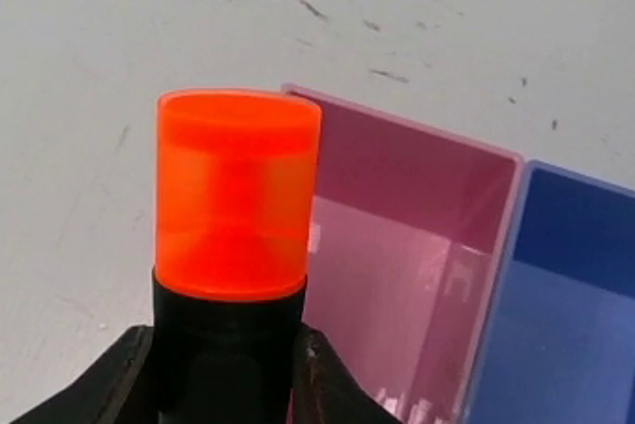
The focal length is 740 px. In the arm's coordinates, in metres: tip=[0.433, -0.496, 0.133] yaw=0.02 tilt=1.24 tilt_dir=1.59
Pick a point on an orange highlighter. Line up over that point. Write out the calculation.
Orange highlighter: at (236, 162)
Spot straight below the gripper: (227, 344)
Gap right in the picture ≈ 0.001 m
Gap up in the picture ≈ 0.019 m
Picture right, in the arm's axes = (cos(yaw), sin(yaw)) = (cos(0.02), sin(0.02)) = (1.000, 0.020)
Picture up, in the arm's axes = (-sin(yaw), cos(yaw)) = (-0.020, 1.000)
Move = gap right × picture right + gap up × picture up = 0.001 × (1.000, 0.020) + 0.019 × (-0.020, 1.000) = (0.001, 0.019) m
Goal = tip + move = (0.433, -0.496) + (0.001, 0.019) = (0.434, -0.477) m
Length of the move = √(0.001² + 0.019²) = 0.019 m
Lined up before the move (within 0.02 m)? 0.019 < 0.02, so yes
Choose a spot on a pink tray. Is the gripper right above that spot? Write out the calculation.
Pink tray: at (414, 199)
Spot straight below the gripper: (227, 344)
Gap right in the picture ≈ 0.060 m
Gap up in the picture ≈ 0.073 m
Picture right, in the arm's axes = (cos(yaw), sin(yaw)) = (cos(0.02), sin(0.02)) = (1.000, 0.020)
Picture up, in the arm's axes = (-sin(yaw), cos(yaw)) = (-0.020, 1.000)
Move = gap right × picture right + gap up × picture up = 0.060 × (1.000, 0.020) + 0.073 × (-0.020, 1.000) = (0.059, 0.074) m
Goal = tip + move = (0.433, -0.496) + (0.059, 0.074) = (0.492, -0.422) m
Length of the move = √(0.059² + 0.074²) = 0.095 m
Lined up (within 0.02 m)? 0.095 ≥ 0.02, so no
